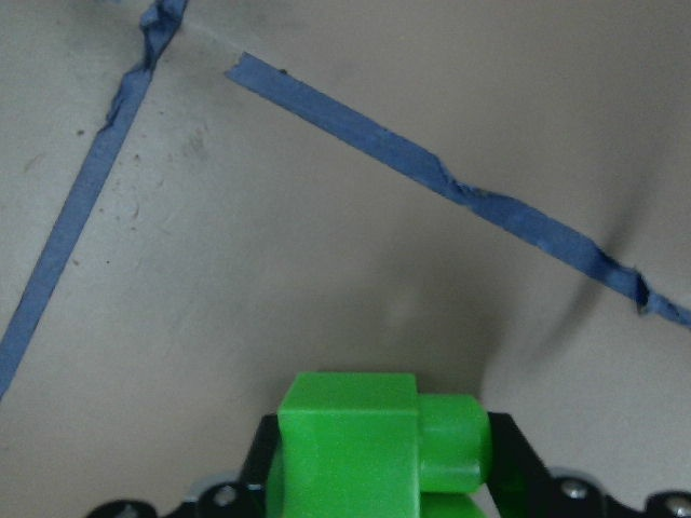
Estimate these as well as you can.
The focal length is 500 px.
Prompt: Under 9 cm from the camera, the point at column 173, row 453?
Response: no

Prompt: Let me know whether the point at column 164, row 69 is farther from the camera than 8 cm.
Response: yes

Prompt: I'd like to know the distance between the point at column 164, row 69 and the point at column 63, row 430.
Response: Around 13.6 cm, point to point.

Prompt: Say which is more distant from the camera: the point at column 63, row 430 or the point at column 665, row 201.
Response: Looks like the point at column 63, row 430.

